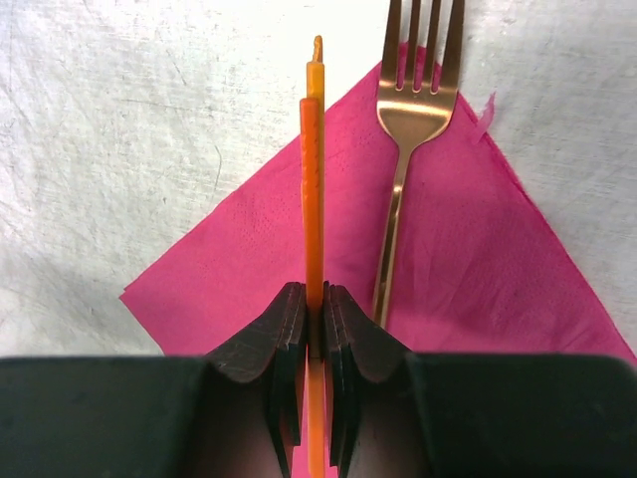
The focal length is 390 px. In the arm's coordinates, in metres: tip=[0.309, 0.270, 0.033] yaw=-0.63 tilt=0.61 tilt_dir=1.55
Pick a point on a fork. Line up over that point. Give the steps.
Fork: pixel (414, 112)
Going straight down, the gripper lands at: (331, 261)
Error right in the image ~ 0.029 m
Error up in the image ~ 0.063 m
Image right, in the arm's axes = (cos(yaw), sin(yaw)) = (cos(-0.63), sin(-0.63)) = (0.808, -0.589)
Image up, in the arm's axes = (-sin(yaw), cos(yaw)) = (0.589, 0.808)
Move = error right * image right + error up * image up = 0.029 * (0.808, -0.589) + 0.063 * (0.589, 0.808) = (0.061, 0.034) m
New position = tip + move = (0.309, 0.270) + (0.061, 0.034) = (0.370, 0.304) m
Distance to move = sqrt(0.061**2 + 0.034**2) = 0.070 m
Lined up already (within 0.02 m)? 0.070 >= 0.02, so no
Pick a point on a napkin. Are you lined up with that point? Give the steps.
Napkin: pixel (488, 281)
Going straight down, the gripper lands at: (331, 261)
Error right in the image ~ 0.063 m
Error up in the image ~ 0.002 m
Image right, in the arm's axes = (cos(yaw), sin(yaw)) = (cos(-0.63), sin(-0.63)) = (0.808, -0.589)
Image up, in the arm's axes = (-sin(yaw), cos(yaw)) = (0.589, 0.808)
Move = error right * image right + error up * image up = 0.063 * (0.808, -0.589) + 0.002 * (0.589, 0.808) = (0.052, -0.035) m
New position = tip + move = (0.309, 0.270) + (0.052, -0.035) = (0.361, 0.235) m
Distance to move = sqrt(0.052**2 + (-0.035)**2) = 0.063 m
Lined up (within 0.02 m)? 0.063 >= 0.02, so no
